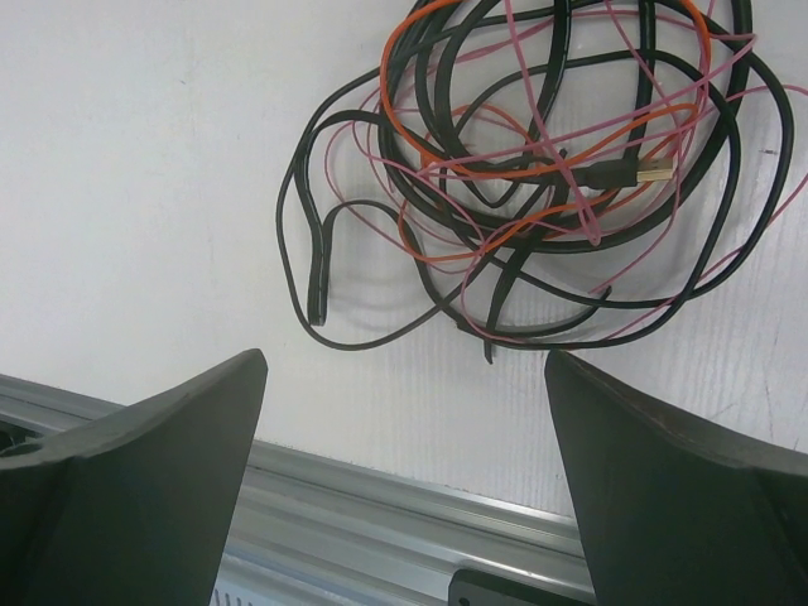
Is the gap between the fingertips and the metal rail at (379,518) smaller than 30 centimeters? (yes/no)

yes

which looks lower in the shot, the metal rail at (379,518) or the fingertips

the metal rail at (379,518)

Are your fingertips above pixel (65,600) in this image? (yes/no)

yes

